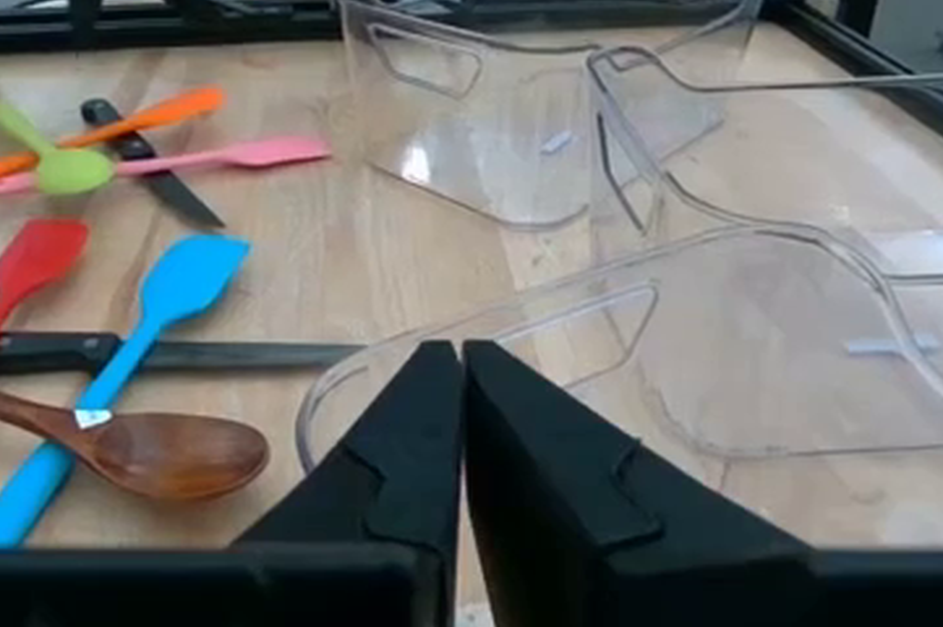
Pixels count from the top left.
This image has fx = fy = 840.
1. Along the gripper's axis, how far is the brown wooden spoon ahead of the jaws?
5.9 inches
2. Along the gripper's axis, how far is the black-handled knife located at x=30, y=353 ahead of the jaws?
8.8 inches
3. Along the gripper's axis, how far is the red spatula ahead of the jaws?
11.4 inches
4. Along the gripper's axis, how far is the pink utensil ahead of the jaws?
17.0 inches
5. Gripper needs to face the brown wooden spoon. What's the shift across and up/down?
3.1 inches to the left; 4.8 inches down
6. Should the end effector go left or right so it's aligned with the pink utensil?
left
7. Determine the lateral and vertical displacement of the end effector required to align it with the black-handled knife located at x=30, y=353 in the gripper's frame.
6.3 inches to the left; 4.8 inches down
